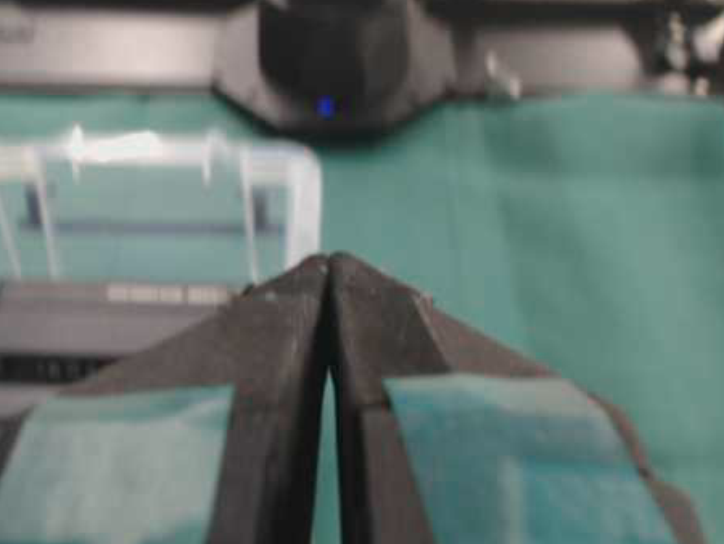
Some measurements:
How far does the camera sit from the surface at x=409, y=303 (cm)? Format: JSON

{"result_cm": 13.6}

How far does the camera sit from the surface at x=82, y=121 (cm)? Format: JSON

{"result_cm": 85.4}

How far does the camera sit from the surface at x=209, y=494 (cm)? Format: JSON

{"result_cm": 9.2}

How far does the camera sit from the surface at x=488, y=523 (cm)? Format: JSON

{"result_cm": 9.1}

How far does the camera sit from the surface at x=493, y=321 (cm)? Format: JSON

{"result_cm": 70.7}

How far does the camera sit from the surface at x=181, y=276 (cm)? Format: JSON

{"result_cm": 63.7}

